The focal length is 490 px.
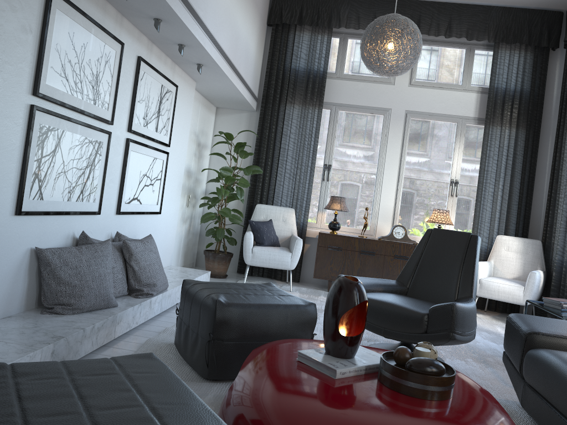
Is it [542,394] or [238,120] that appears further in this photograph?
[238,120]

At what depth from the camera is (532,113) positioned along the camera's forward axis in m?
5.32

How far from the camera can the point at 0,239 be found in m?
2.20

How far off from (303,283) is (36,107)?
377 centimetres

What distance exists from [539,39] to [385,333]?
4.09m

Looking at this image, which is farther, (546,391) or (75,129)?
(75,129)

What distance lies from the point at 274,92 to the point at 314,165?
968 millimetres

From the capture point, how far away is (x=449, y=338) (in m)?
2.55

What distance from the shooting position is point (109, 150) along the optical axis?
307cm

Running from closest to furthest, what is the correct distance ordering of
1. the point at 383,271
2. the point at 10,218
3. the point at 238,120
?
the point at 10,218, the point at 383,271, the point at 238,120

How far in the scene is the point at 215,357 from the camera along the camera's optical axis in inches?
87.8

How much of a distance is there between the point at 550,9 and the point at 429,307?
4.17m

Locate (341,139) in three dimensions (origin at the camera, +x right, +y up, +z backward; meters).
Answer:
(0.67, 0.61, -5.64)

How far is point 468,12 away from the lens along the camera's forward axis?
5356 millimetres

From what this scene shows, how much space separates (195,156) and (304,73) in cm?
155

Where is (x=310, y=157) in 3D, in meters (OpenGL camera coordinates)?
(0.30, 0.40, -5.56)

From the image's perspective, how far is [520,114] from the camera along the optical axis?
529 centimetres

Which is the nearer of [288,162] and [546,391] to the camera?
[546,391]

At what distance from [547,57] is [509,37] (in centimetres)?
47

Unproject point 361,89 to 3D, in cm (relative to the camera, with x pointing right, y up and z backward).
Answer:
(89, 119, -562)

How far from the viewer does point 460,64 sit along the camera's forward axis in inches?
218

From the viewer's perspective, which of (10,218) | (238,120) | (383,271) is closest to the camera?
(10,218)

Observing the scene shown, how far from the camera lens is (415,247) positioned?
5001mm
